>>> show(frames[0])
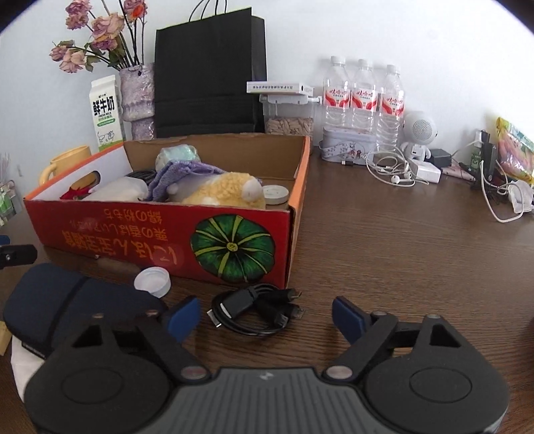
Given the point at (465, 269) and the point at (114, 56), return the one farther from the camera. the point at (114, 56)
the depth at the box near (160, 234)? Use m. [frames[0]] 0.166 metres
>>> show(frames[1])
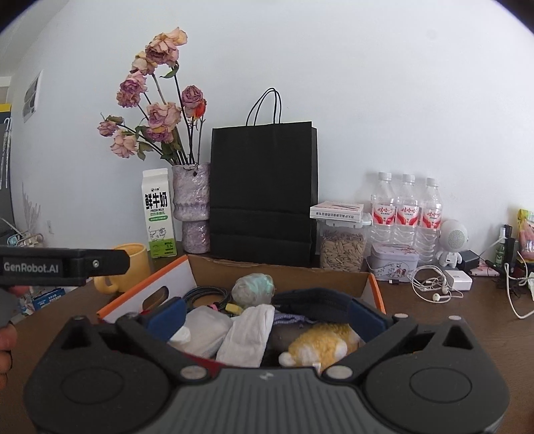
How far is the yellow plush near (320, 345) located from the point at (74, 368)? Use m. 0.201 metres
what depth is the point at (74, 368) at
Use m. 0.045 metres
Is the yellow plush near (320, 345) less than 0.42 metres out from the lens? yes
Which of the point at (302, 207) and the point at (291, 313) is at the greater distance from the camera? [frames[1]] the point at (302, 207)
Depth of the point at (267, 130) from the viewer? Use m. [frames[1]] 0.511 metres
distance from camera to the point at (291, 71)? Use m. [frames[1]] 0.537 metres
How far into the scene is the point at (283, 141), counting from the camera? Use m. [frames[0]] 0.325 metres
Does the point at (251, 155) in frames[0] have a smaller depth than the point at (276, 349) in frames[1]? no
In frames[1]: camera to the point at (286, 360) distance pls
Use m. 0.209 metres
